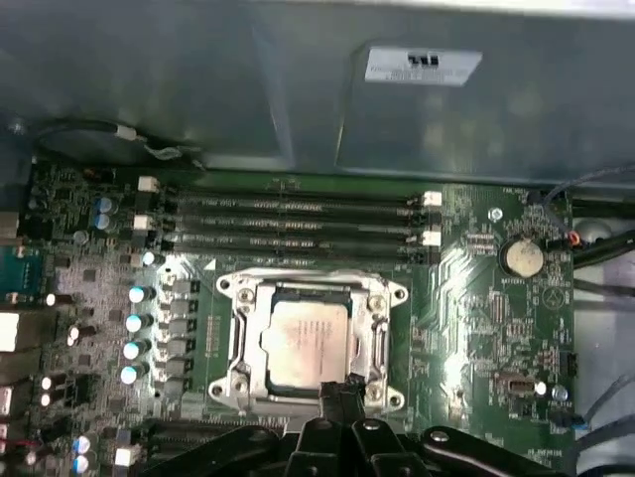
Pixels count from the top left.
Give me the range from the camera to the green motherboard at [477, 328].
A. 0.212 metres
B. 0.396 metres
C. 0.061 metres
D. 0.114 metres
A. 0.212 metres
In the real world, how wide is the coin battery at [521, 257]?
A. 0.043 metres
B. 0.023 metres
B. 0.023 metres
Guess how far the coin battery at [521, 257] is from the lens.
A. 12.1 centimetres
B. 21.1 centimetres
B. 21.1 centimetres
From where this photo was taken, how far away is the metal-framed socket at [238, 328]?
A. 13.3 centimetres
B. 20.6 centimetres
B. 20.6 centimetres
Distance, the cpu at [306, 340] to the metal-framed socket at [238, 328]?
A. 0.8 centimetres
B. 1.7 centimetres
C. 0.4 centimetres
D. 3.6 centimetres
D. 3.6 centimetres
